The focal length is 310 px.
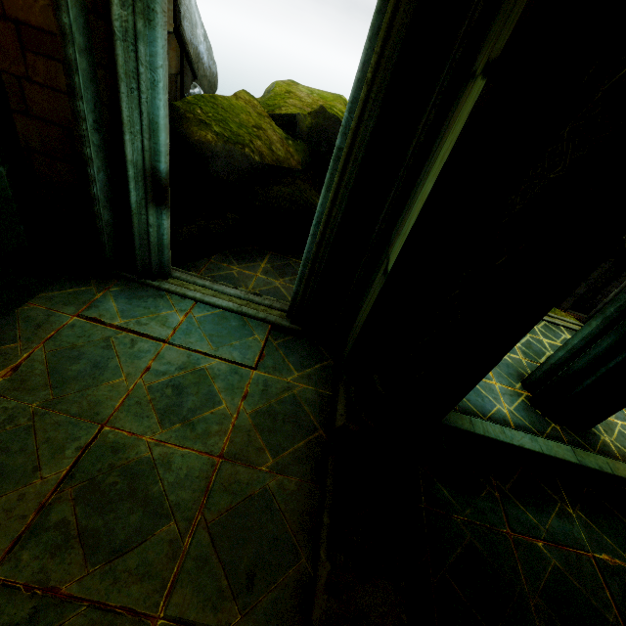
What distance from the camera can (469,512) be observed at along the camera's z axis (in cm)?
398

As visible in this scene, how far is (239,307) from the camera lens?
4.45m

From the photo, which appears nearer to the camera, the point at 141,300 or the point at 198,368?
the point at 198,368

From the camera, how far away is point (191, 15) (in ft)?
26.2

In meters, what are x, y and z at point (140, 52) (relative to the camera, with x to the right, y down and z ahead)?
(-1.54, -2.33, 2.80)

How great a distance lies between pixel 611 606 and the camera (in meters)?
3.60

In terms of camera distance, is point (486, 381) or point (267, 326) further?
point (486, 381)

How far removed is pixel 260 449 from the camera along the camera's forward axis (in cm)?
310

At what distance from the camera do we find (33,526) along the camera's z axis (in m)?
2.24

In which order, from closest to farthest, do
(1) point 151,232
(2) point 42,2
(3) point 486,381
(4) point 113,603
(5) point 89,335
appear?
(4) point 113,603, (2) point 42,2, (5) point 89,335, (1) point 151,232, (3) point 486,381

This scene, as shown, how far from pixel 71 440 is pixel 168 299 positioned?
2.02 metres

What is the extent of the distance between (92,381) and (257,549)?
2240 mm

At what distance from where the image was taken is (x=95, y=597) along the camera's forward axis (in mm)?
2068

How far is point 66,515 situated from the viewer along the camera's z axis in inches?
91.8

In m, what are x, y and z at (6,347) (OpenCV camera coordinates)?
(-3.11, 0.35, 3.17)

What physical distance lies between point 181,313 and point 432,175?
333 centimetres

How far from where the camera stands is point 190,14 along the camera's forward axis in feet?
26.0

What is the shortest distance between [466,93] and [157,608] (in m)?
4.19

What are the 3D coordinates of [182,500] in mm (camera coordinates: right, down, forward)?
(-1086, 1558, 2604)

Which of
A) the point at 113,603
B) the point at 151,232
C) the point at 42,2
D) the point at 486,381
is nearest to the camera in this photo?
the point at 113,603

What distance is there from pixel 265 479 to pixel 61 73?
4.16 meters

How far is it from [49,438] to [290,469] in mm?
2093
